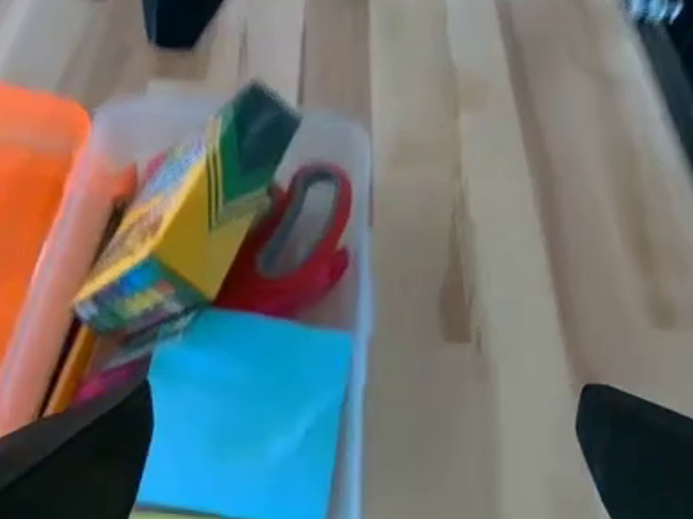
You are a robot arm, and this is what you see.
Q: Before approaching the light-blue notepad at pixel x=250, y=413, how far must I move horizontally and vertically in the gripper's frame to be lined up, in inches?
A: 1.5 to the left, then 2.3 down
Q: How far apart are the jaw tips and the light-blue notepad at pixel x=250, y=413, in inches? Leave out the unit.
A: 4.7
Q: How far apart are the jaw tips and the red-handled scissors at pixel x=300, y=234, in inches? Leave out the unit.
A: 6.3
